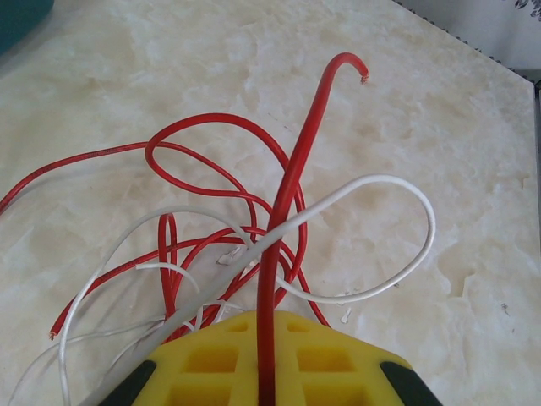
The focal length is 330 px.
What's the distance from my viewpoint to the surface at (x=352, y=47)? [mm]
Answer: 348 millimetres
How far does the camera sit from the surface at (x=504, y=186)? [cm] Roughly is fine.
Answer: 30 centimetres
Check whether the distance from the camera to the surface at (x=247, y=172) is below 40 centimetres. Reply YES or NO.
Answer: YES
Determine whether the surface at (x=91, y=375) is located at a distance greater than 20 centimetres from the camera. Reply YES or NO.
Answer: NO
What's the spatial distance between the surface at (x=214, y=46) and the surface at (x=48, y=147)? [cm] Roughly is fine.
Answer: 16 centimetres
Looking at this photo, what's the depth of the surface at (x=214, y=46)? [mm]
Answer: 285 millimetres
